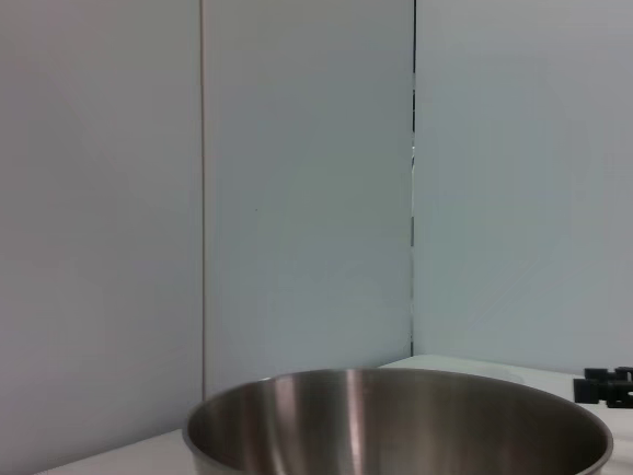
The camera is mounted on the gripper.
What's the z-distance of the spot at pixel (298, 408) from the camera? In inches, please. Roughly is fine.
The spot at pixel (298, 408) sits about 17 inches away.
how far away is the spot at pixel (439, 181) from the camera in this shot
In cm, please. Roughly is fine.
I'd say 94 centimetres.
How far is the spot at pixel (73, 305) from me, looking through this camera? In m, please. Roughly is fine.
I'd say 0.55 metres.
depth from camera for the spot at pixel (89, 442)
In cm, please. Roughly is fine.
I'd say 57 centimetres.
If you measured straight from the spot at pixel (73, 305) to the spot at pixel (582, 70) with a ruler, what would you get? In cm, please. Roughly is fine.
Looks like 64 centimetres.
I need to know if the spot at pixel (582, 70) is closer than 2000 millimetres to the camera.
yes
